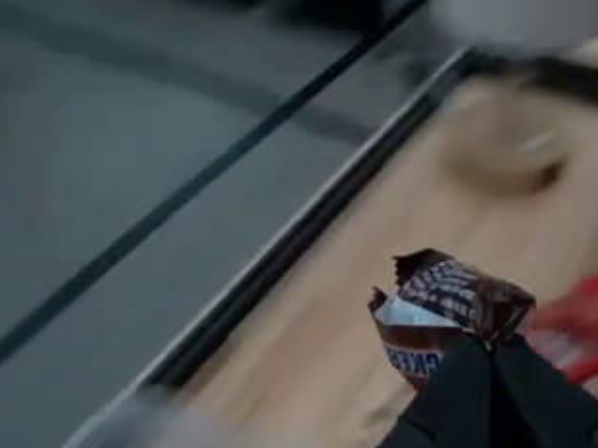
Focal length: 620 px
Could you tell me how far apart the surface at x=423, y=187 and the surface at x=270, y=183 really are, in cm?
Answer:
138.8 centimeters
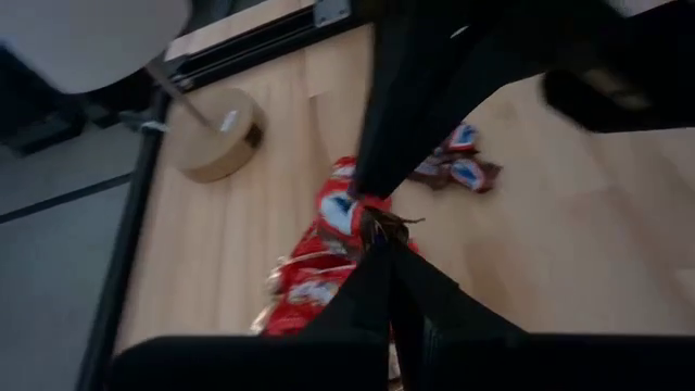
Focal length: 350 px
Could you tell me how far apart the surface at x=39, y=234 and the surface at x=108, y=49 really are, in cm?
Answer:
227.1 centimeters
